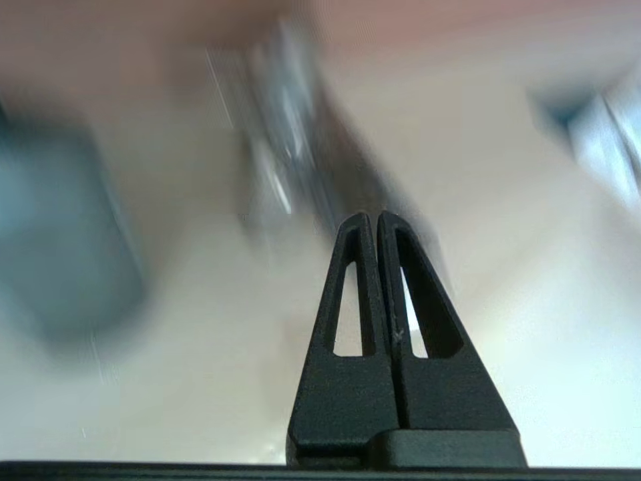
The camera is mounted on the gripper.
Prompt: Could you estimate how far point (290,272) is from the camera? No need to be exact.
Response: About 31cm from the camera.

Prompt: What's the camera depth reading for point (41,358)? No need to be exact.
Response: The depth is 26cm.

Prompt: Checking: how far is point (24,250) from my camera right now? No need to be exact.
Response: 17cm from the camera.

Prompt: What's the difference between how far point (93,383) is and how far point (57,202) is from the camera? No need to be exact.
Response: by 8cm

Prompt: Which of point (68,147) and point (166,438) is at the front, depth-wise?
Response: Closer: point (68,147)

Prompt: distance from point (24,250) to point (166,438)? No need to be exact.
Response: That's roughly 13cm.

